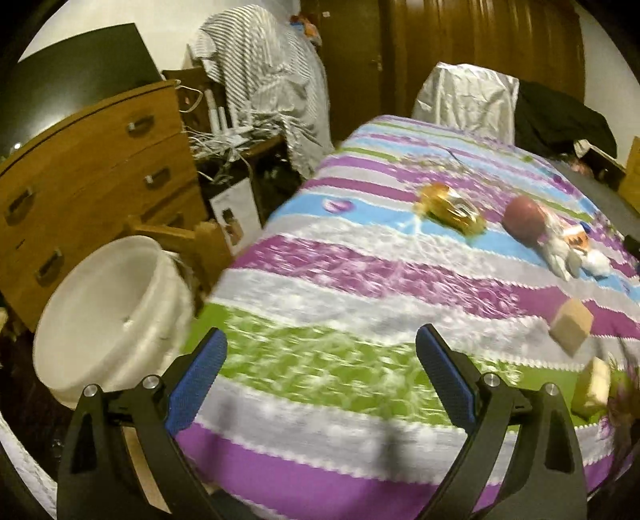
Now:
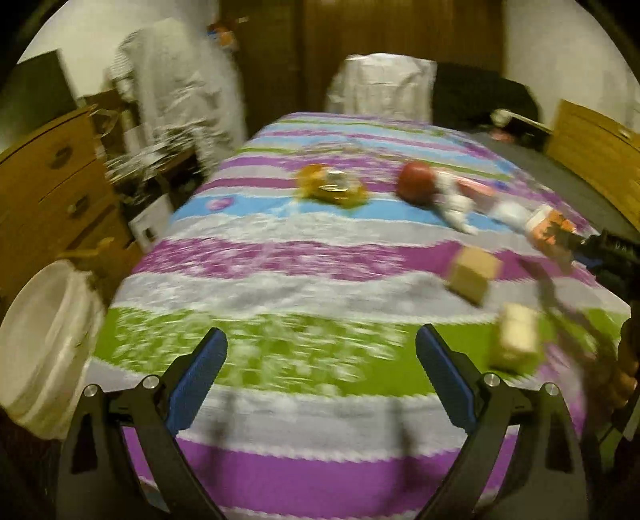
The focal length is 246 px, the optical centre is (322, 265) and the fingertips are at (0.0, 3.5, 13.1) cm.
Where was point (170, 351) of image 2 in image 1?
[306, 373]
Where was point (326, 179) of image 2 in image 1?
[449, 201]
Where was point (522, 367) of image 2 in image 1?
[593, 416]
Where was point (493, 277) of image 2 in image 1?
[588, 332]
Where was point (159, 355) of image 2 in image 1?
[291, 375]
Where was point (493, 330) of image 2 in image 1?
[579, 379]
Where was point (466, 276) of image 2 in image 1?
[568, 326]
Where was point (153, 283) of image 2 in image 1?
[273, 286]
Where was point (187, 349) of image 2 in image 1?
[326, 372]
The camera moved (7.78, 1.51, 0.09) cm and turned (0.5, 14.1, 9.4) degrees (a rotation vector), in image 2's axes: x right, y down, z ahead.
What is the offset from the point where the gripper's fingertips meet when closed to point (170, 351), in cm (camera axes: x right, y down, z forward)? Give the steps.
Match in image 1: (306, 373)
Lens distortion: too large to triangulate
Depth ≈ 15.3 cm
Right of the camera ≈ -11.6 cm
Down from the camera ≈ 6.6 cm
Offset = (right, down, depth) - fingertips = (-11.6, 6.6, 15.3) - (0.0, 3.5, 13.1) = (-11.6, 3.1, 2.2) cm
Would closing now pinch that exact spot? no
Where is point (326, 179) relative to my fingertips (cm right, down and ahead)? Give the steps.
Match in image 1: (449, 201)
Lens distortion: too large to triangulate
Depth ≈ 33.8 cm
Right of the camera ≈ 0.5 cm
Down from the camera ≈ -12.4 cm
Offset = (right, down, depth) - fingertips = (0.5, -12.4, 33.8) - (0.0, 3.5, 13.1) = (0.5, -15.9, 20.7) cm
Would closing now pinch that exact spot? no
